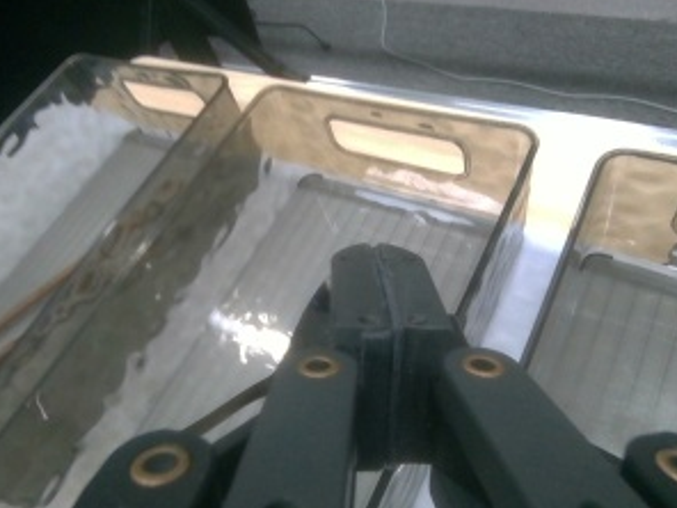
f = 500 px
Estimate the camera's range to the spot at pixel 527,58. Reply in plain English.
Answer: Around 134.3 centimeters.
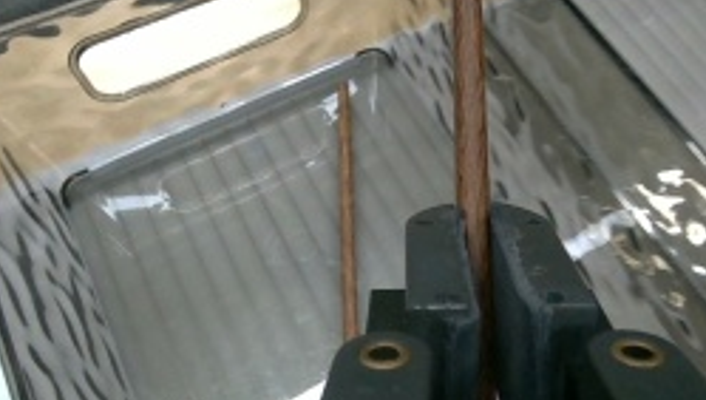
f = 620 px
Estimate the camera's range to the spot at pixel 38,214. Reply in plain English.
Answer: Around 22.2 centimeters.
